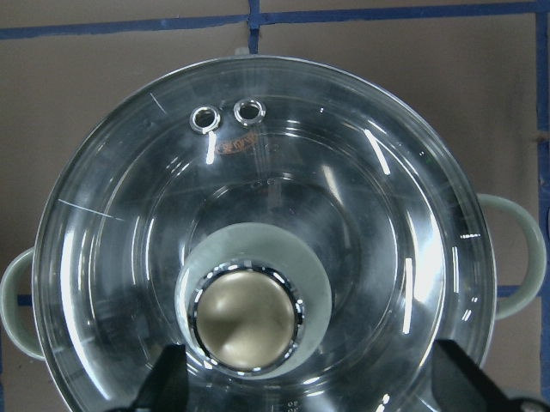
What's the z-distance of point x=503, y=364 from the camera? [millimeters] Maybe 338 mm.
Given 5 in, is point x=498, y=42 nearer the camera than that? No
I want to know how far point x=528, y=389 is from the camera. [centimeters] Somewhere near 34 cm.
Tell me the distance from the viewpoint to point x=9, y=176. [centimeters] Looks like 35 cm.
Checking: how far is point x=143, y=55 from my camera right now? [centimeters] Depth: 35 cm.
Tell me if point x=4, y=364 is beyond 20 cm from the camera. Yes
